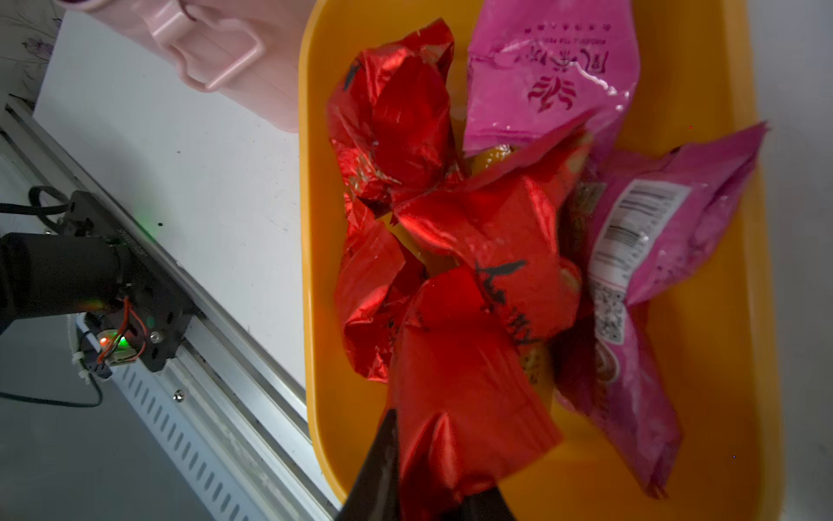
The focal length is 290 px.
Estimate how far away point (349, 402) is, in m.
0.131
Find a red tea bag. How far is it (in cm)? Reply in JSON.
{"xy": [490, 221], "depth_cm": 8.2}
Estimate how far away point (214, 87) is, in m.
0.145
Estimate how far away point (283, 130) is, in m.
0.218
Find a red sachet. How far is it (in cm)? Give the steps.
Pixel: (383, 275)
Opposite edges: (370, 379), (386, 229)
Size in the image = sqrt((386 - 370)^2 + (379 - 229)^2) = 151 px
Actual size: about 6.0 cm
Distance from the camera = focal length * actual size / size in the image = 290 * 6.0 / 151 = 11.5 cm
